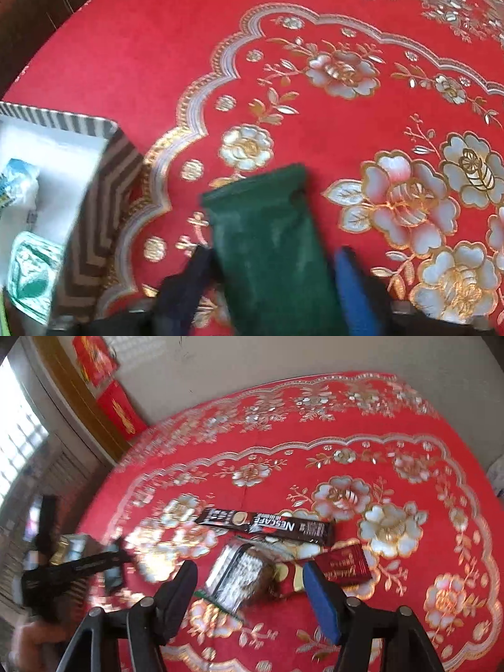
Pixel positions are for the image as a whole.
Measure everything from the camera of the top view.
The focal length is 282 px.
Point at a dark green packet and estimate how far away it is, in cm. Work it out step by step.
Position in the image: (280, 270)
Opposite edges: (223, 290), (328, 262)
Apparent span = √((328 - 223)² + (290 - 262)²) = 109 px
True span ≈ 4.8 cm
Distance from the camera = focal length × true span / apparent span = 282 × 4.8 / 109 = 12.4 cm
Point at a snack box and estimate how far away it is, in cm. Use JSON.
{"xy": [90, 197], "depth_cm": 9.9}
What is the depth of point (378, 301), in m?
0.082
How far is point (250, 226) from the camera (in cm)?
12.4
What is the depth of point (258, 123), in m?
0.152
